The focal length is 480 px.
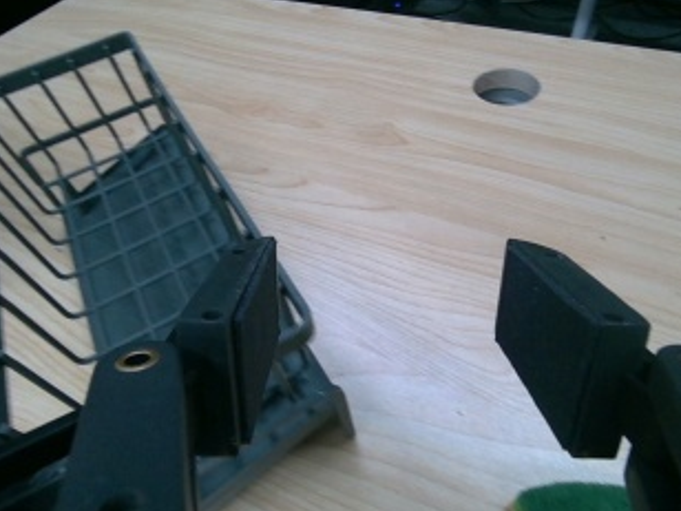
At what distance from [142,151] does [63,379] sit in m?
0.15

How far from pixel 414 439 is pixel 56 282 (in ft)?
0.77

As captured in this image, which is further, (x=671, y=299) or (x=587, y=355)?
(x=671, y=299)

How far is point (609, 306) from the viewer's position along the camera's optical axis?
7.6 centimetres

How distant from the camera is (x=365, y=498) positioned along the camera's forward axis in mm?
198

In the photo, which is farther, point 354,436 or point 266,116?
point 266,116

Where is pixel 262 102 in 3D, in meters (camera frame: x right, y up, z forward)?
(-0.064, 0.125, 0.395)

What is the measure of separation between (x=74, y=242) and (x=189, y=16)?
0.34 metres

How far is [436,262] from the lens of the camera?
0.886 feet

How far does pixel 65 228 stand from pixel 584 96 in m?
0.37

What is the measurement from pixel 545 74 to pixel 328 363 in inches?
11.34

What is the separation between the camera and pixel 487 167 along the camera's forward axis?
313 millimetres

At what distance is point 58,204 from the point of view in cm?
32.6

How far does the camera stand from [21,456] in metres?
0.06

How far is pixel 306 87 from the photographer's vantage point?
401mm

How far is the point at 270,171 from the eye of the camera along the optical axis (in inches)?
13.34

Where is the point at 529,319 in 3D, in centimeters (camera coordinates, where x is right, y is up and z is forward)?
(3.6, -1.2, 9.2)

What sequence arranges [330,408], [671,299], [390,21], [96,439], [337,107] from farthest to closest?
[390,21], [337,107], [671,299], [330,408], [96,439]

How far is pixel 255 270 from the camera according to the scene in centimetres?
9.1

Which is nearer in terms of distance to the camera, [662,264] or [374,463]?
[374,463]

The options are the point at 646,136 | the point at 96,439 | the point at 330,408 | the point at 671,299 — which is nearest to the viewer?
the point at 96,439

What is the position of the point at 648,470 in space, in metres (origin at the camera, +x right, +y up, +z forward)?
(0.043, -0.030, 0.066)

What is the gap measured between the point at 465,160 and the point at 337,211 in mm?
94
